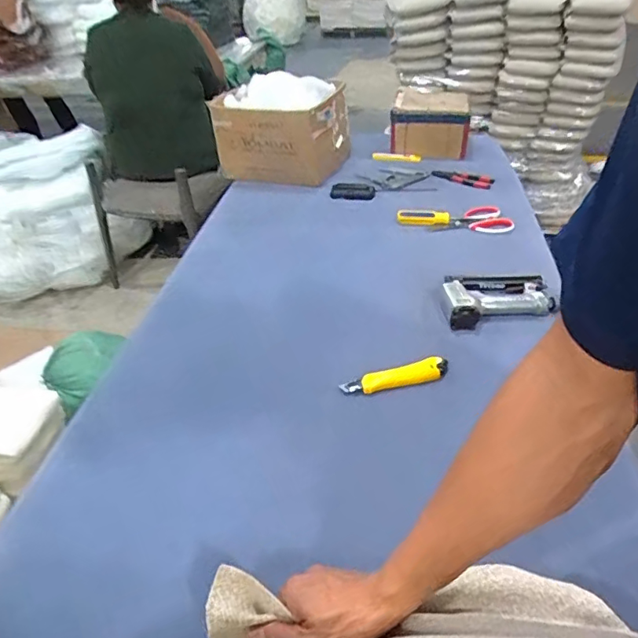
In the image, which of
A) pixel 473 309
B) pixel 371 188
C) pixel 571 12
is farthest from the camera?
pixel 571 12

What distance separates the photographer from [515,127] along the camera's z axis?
6.813 feet

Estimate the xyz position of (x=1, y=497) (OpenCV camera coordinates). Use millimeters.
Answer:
(-711, 400, 1153)

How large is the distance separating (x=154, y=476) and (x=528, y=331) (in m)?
0.621

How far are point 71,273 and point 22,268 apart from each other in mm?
198

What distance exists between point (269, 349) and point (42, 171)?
2024mm

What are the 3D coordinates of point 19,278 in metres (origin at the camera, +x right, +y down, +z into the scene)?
(-1.357, -0.183, 2.332)

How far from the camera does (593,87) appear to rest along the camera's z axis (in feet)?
6.600

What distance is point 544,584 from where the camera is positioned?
0.474 metres

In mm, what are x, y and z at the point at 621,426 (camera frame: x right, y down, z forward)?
(197, 70, 335)

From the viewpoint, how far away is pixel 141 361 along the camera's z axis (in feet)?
2.979

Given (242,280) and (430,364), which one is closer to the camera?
(430,364)

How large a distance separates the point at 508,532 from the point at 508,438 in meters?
0.069

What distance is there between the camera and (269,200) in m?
1.304

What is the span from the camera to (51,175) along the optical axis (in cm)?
243.8

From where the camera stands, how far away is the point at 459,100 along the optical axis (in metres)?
1.424

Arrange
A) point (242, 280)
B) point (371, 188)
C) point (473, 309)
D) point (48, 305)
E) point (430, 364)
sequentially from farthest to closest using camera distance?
point (48, 305) → point (371, 188) → point (242, 280) → point (473, 309) → point (430, 364)

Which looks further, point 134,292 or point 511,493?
point 134,292

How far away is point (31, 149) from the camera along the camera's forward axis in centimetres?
249.4

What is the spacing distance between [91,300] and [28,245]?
0.373 m

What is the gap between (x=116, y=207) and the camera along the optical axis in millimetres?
2146

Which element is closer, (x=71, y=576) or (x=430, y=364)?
(x=71, y=576)

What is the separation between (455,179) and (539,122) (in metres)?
1.007
